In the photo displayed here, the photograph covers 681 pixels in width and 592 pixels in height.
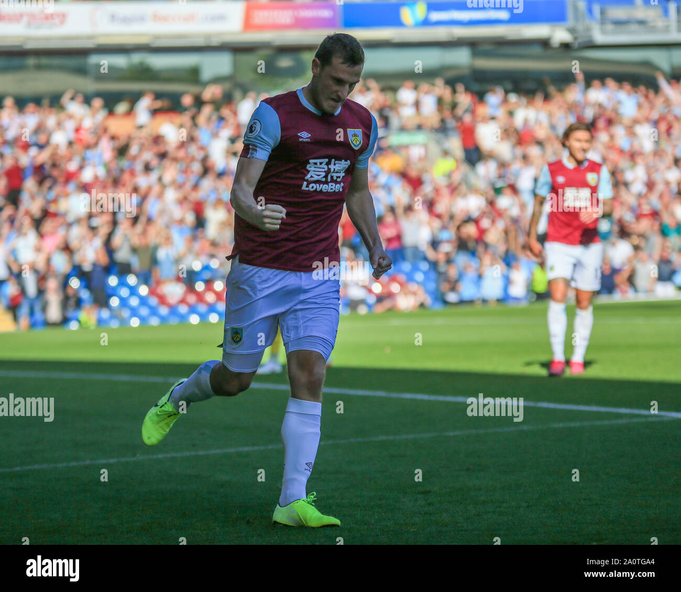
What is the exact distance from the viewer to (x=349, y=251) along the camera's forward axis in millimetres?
23656

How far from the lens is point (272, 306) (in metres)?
5.28

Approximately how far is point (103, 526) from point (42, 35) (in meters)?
27.5

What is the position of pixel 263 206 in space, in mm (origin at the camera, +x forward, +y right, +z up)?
(5156, -360, 419)

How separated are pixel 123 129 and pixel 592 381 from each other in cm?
2081

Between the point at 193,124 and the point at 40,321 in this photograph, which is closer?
the point at 40,321

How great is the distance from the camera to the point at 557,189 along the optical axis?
1063cm

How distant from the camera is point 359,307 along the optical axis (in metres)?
23.3

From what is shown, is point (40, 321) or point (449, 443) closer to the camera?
point (449, 443)

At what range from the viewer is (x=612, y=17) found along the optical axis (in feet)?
104

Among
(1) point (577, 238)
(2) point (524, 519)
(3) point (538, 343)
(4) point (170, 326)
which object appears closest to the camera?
(2) point (524, 519)

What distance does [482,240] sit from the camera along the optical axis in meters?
24.3

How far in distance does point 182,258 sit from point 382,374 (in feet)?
38.5

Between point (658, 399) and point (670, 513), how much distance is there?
155 inches

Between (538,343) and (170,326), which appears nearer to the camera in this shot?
(538,343)

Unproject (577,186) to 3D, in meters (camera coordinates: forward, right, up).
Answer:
(10.63, 2.30, 1.06)

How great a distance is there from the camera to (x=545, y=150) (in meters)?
27.3

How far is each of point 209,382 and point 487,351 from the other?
8.18m

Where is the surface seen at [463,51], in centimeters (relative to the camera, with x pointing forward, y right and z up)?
(3158, 355, 703)

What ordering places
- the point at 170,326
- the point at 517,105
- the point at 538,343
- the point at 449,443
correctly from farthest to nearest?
the point at 517,105, the point at 170,326, the point at 538,343, the point at 449,443

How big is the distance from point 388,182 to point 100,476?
20.2 metres

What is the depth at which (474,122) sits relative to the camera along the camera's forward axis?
28.7m

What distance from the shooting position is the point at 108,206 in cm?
2389
